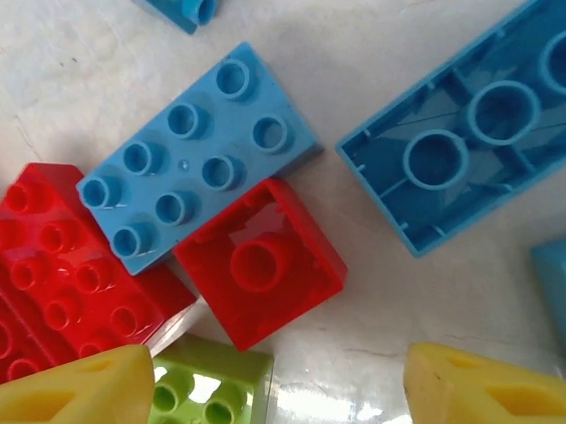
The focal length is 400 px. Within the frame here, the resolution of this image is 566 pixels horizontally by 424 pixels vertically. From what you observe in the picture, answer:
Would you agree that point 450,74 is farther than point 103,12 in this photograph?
No

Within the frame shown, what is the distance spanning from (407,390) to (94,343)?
0.281ft

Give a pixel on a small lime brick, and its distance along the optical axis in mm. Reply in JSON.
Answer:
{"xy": [206, 400], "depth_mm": 106}

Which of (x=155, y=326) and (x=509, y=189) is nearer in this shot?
(x=509, y=189)

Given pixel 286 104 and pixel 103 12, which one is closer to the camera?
pixel 286 104

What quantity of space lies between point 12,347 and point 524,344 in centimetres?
14.8

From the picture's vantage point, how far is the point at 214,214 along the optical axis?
0.102 meters

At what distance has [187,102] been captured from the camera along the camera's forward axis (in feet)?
0.318

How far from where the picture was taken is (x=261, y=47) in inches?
4.55

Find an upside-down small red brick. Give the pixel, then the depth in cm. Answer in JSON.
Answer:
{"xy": [259, 262], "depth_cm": 10.1}

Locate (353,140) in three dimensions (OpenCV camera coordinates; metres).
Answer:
(0.016, -0.016, 0.090)

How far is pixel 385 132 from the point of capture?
104 millimetres

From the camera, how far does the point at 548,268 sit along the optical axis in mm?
92

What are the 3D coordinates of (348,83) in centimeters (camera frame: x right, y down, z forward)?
(1.8, -3.6, 11.1)

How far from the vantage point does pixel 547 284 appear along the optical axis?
0.097 m

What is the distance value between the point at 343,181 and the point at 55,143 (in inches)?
3.93

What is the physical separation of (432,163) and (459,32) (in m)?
0.037

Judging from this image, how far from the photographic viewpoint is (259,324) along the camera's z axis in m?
0.100

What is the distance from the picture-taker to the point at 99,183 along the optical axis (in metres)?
0.109
